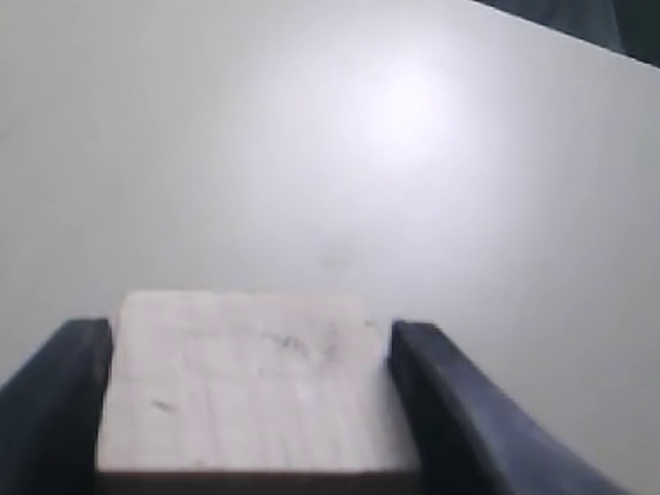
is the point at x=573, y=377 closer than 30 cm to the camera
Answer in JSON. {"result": false}
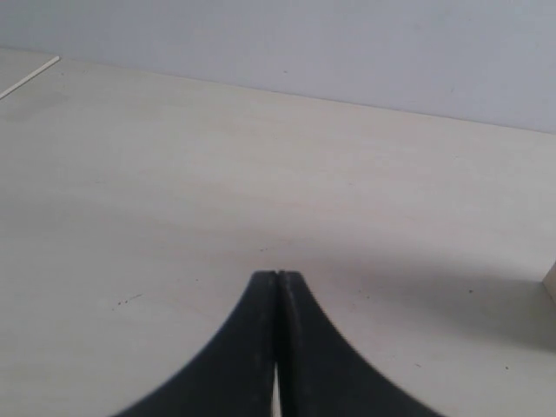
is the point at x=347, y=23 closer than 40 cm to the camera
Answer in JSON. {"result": false}
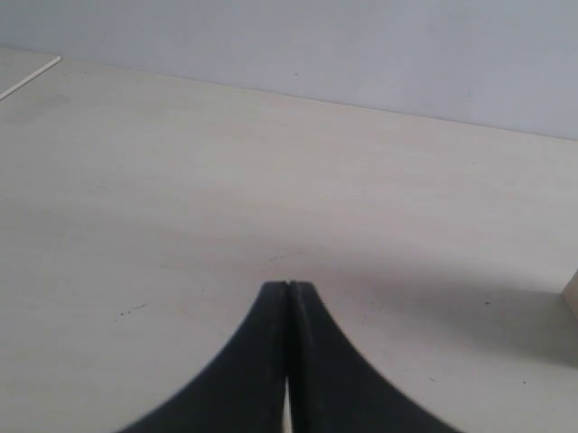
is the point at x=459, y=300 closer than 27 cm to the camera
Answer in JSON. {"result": false}
